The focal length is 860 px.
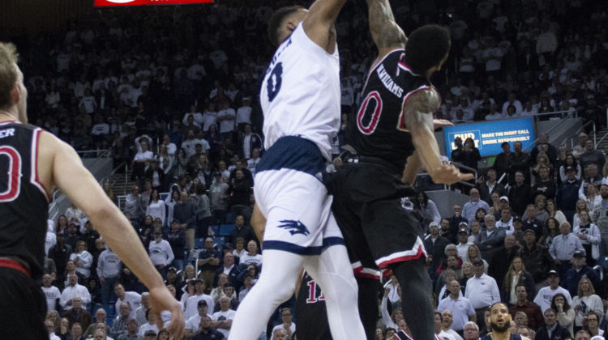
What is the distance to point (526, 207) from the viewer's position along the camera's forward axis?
17328 mm

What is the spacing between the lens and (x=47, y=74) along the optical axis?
1155 inches

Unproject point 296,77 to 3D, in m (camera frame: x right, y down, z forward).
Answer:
(-0.05, -0.57, 5.28)

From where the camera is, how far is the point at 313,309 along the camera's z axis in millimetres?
5500

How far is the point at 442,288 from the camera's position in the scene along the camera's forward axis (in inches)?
593

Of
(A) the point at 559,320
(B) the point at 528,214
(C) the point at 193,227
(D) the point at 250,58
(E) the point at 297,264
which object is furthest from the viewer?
(D) the point at 250,58

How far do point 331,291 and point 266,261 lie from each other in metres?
0.41

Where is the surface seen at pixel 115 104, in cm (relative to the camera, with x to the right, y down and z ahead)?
(-597, -207, 2727)

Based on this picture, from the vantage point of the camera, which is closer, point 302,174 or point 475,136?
point 302,174

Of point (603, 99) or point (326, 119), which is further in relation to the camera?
point (603, 99)

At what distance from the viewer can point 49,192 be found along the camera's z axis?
3.45 m

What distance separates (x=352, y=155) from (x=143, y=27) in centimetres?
2649

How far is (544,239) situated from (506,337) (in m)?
6.37

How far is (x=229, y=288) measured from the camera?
1627cm

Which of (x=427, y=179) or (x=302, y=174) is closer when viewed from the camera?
(x=302, y=174)

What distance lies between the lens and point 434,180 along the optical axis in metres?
4.86

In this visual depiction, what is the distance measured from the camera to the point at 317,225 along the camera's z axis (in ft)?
16.1

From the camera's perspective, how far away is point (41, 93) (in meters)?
28.6

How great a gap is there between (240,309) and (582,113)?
18.5 metres

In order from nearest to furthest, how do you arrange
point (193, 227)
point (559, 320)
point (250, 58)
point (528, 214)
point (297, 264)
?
1. point (297, 264)
2. point (559, 320)
3. point (528, 214)
4. point (193, 227)
5. point (250, 58)

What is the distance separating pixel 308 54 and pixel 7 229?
2.48m

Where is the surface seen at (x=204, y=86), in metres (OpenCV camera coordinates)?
(-3.15, -2.66, 27.31)

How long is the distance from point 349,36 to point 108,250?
11934mm
